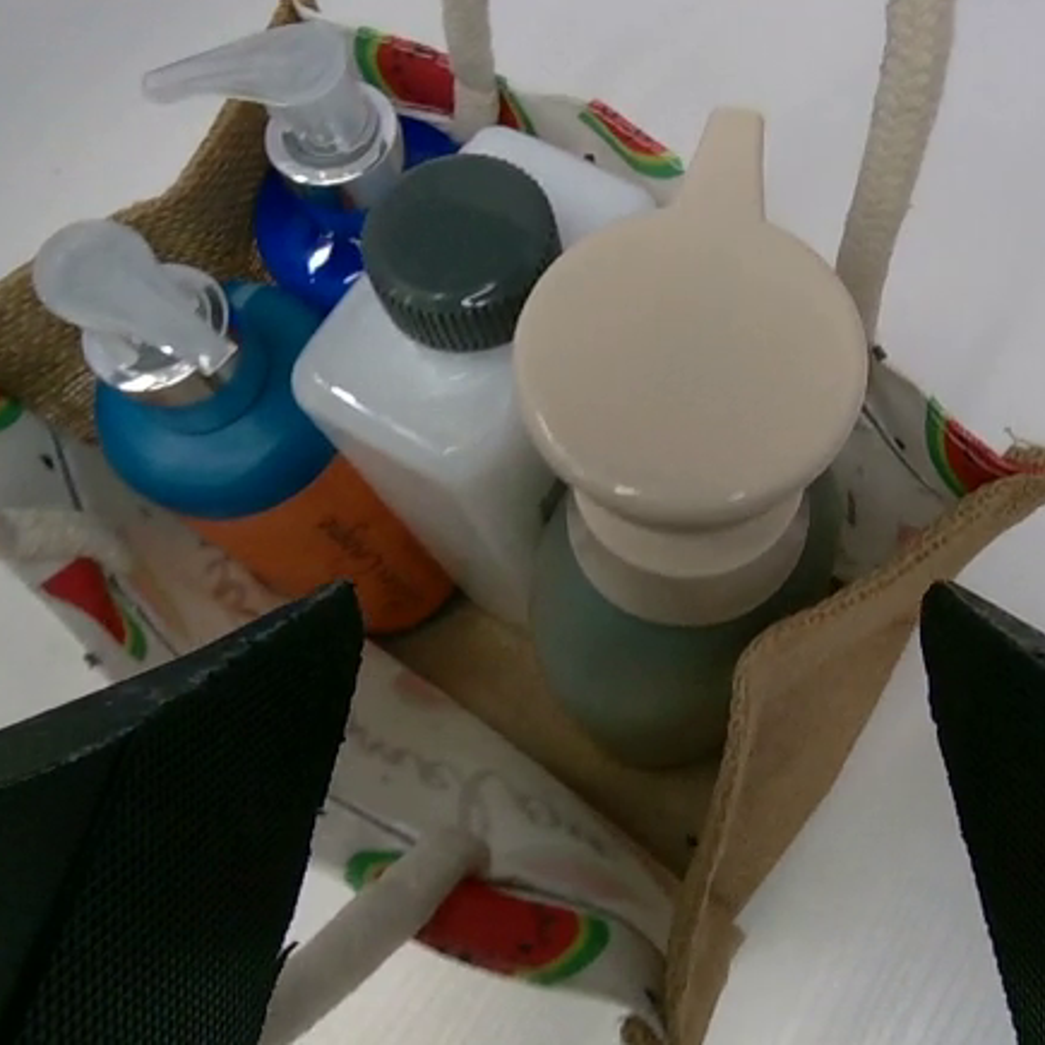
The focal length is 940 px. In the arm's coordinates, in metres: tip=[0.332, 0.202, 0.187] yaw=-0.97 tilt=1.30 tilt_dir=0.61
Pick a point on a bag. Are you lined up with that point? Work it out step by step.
Bag: pixel (1, 371)
Going straight down, the gripper lands at: (637, 604)
Error right in the picture: about -0.141 m
Error up in the picture: about 0.063 m
Picture right, in the arm's axes = (cos(yaw), sin(yaw)) = (cos(-0.97), sin(-0.97)) = (0.565, -0.825)
Picture up, in the arm's axes = (-sin(yaw), cos(yaw)) = (0.825, 0.565)
Move = error right * picture right + error up * picture up = -0.141 * (0.565, -0.825) + 0.063 * (0.825, 0.565) = (-0.028, 0.152) m
Target = tip + move = (0.332, 0.202) + (-0.028, 0.152) = (0.304, 0.354) m
Distance to move = sqrt((-0.028)^2 + 0.152^2) = 0.155 m
Lined up (within 0.02 m)? 0.155 >= 0.02, so no
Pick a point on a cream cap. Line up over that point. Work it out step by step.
Cream cap: pixel (690, 347)
Going straight down, the gripper lands at: (637, 604)
Error right in the picture: about 0.008 m
Error up in the picture: about 0.024 m
Picture right, in the arm's axes = (cos(yaw), sin(yaw)) = (cos(-0.97), sin(-0.97)) = (0.565, -0.825)
Picture up, in the arm's axes = (-sin(yaw), cos(yaw)) = (0.825, 0.565)
Move = error right * picture right + error up * picture up = 0.008 * (0.565, -0.825) + 0.024 * (0.825, 0.565) = (0.024, 0.007) m
Target = tip + move = (0.332, 0.202) + (0.024, 0.007) = (0.356, 0.209) m
Distance to move = sqrt(0.024^2 + 0.007^2) = 0.025 m
Already lined up (within 0.02 m)? 0.025 >= 0.02, so no
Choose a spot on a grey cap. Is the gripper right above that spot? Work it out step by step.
Grey cap: pixel (460, 241)
Going straight down, the gripper lands at: (637, 604)
Error right in the picture: about -0.031 m
Error up in the picture: about 0.061 m
Picture right, in the arm's axes = (cos(yaw), sin(yaw)) = (cos(-0.97), sin(-0.97)) = (0.565, -0.825)
Picture up, in the arm's axes = (-sin(yaw), cos(yaw)) = (0.825, 0.565)
Move = error right * picture right + error up * picture up = -0.031 * (0.565, -0.825) + 0.061 * (0.825, 0.565) = (0.033, 0.060) m
Target = tip + move = (0.332, 0.202) + (0.033, 0.060) = (0.365, 0.262) m
Distance to move = sqrt(0.033^2 + 0.060^2) = 0.068 m
Lined up (within 0.02 m)? 0.068 >= 0.02, so no
